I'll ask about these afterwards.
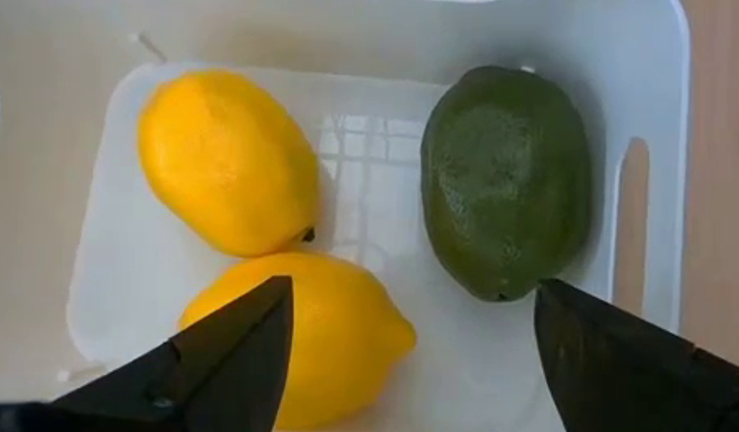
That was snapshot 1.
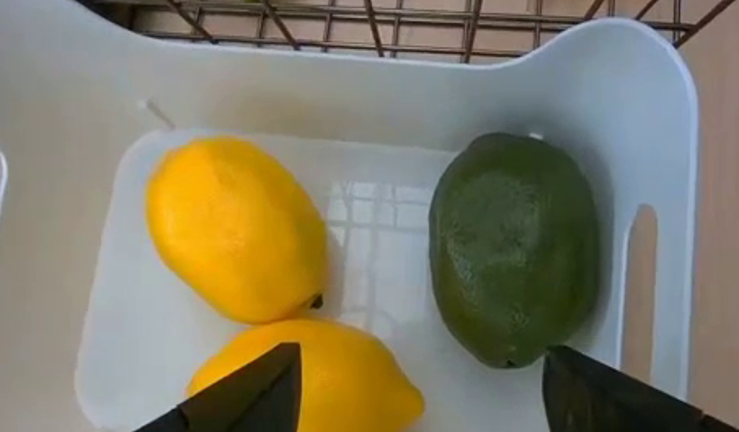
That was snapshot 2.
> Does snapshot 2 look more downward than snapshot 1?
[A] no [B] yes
A
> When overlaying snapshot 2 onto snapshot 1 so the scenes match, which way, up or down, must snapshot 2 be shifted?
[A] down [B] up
B
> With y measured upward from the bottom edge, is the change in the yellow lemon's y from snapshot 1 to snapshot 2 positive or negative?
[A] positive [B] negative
B
